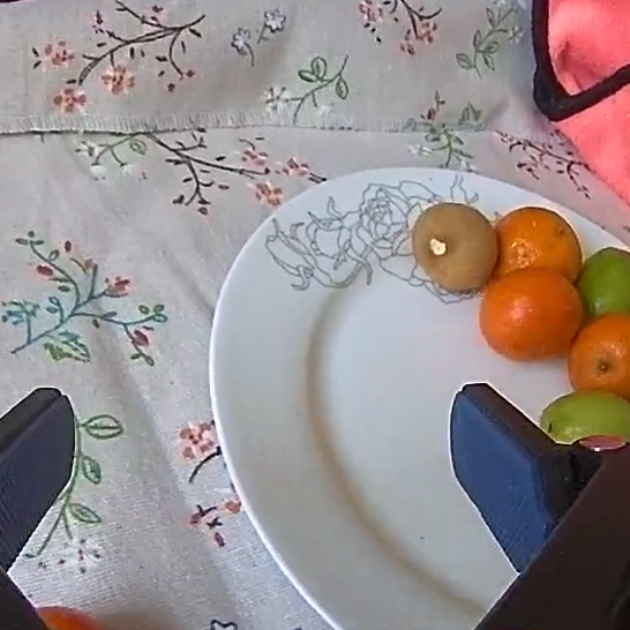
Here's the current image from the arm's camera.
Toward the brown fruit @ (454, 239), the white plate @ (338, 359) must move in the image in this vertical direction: up.
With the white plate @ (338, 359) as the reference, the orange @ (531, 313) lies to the right in the picture.
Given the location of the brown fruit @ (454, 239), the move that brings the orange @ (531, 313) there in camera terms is 0.9 in to the left, 0.9 in up and 0.7 in forward.
